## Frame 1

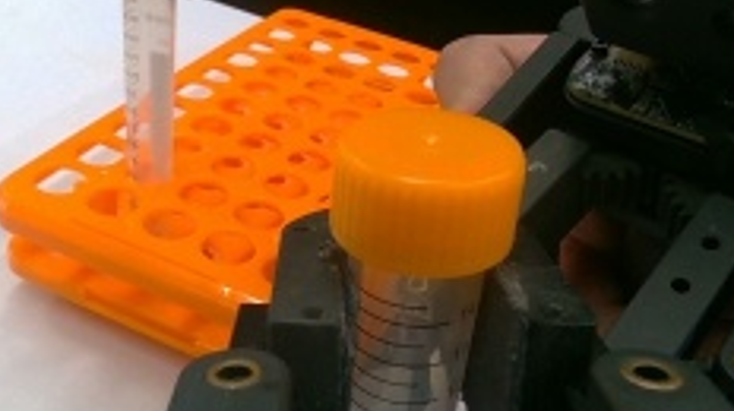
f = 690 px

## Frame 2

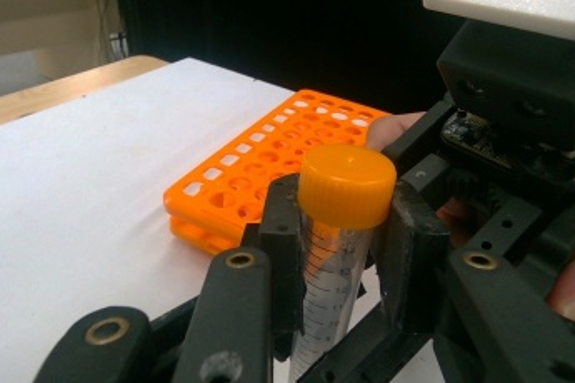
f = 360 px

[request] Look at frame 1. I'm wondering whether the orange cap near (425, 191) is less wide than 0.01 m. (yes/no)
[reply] no
